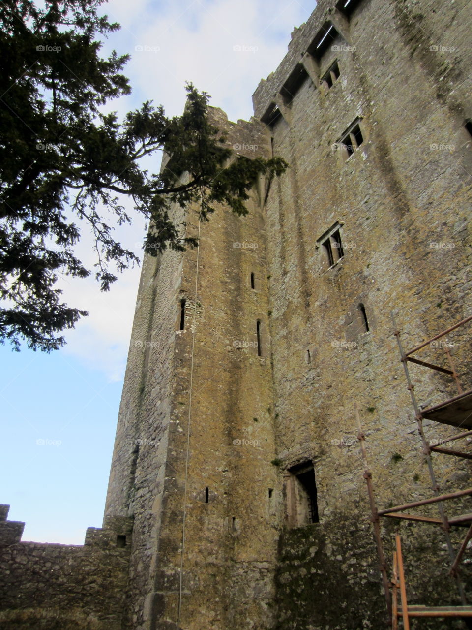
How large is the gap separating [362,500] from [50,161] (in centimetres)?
820

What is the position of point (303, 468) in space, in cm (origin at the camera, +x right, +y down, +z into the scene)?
(152, 346, 991)

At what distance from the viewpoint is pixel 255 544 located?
30.3ft

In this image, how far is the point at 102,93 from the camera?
894cm

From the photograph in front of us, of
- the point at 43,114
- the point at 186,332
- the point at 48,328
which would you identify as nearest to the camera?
the point at 43,114

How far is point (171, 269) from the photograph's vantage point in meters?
13.5

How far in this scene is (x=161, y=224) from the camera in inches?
398

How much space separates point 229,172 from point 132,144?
2087 millimetres

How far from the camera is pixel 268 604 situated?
8727mm

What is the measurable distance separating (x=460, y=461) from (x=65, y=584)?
24.8 feet

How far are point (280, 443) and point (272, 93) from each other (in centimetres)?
1396

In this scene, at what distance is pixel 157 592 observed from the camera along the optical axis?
25.8ft

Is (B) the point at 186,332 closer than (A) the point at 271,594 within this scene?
No

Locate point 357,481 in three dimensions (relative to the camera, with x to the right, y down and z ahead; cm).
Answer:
(227, 309, 818)

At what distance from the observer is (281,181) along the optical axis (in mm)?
15164

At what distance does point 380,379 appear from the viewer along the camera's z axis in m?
8.50

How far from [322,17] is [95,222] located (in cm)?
1132

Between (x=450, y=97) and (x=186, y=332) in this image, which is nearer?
(x=450, y=97)

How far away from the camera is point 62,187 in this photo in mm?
8281

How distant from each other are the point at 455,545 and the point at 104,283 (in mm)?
8247

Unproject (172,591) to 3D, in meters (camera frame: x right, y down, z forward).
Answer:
(-1.16, 5.02, 7.97)

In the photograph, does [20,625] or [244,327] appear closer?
[20,625]

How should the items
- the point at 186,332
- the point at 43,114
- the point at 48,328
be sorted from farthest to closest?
the point at 186,332, the point at 48,328, the point at 43,114
